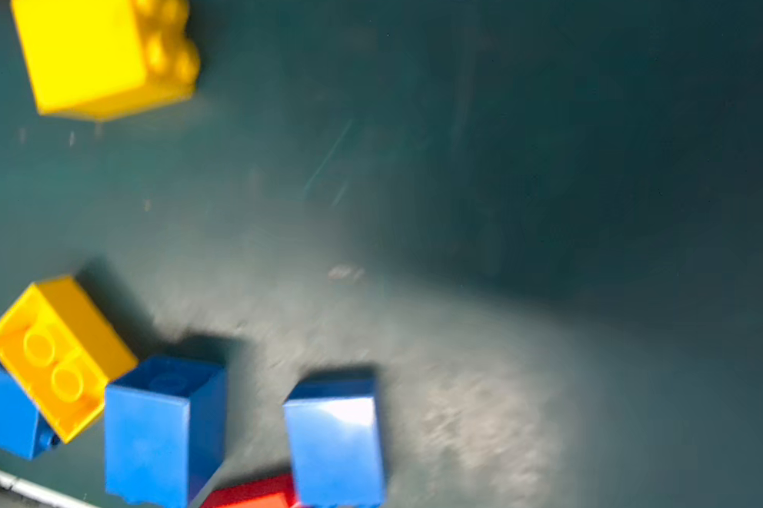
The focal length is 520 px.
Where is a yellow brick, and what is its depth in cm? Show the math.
Location: (100, 15)
Endpoints: (24, 58), (187, 15)
Apparent span = √((187 − 24)² + (58 − 15)²) = 169 px
Physical span ≈ 5.1 cm
Depth = focal length × physical span / apparent span = 520 × 5.1 / 169 = 15.7 cm
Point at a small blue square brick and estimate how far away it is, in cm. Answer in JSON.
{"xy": [167, 403], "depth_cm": 17.4}
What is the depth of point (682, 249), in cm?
16.0
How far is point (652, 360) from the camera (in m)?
0.169
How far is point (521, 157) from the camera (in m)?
0.164
